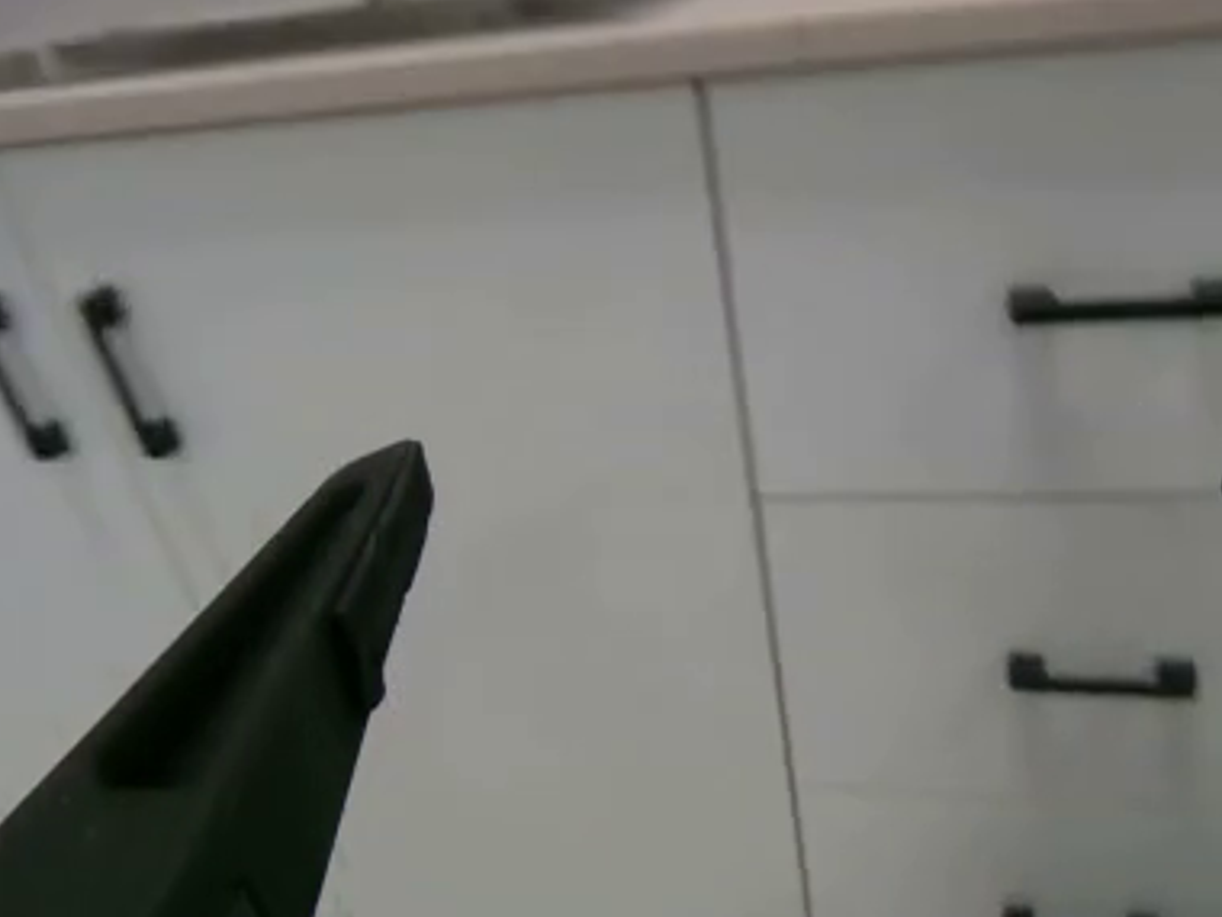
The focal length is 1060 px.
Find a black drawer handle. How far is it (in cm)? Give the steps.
Pixel: (104, 310)
Edges: (94, 288), (163, 454)
Apparent size = √((163 − 94)² + (454 − 288)²) = 180 px
True size ≈ 9.9 cm
Distance = focal length × true size / apparent size = 1060 × 9.9 / 180 = 58.3 cm
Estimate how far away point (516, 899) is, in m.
0.803
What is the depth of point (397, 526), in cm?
11.7
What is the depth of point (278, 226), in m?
0.548
